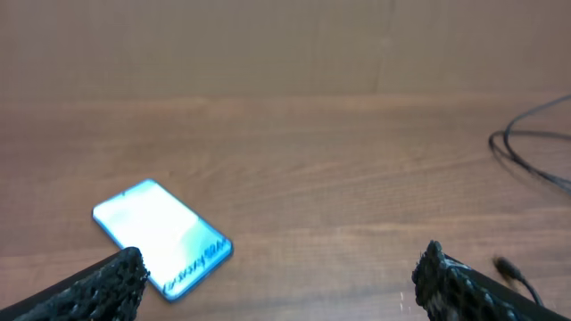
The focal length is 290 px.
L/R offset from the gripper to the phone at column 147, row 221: 14.6 centimetres to the left
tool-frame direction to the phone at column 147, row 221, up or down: down
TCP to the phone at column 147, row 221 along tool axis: 17.3 centimetres
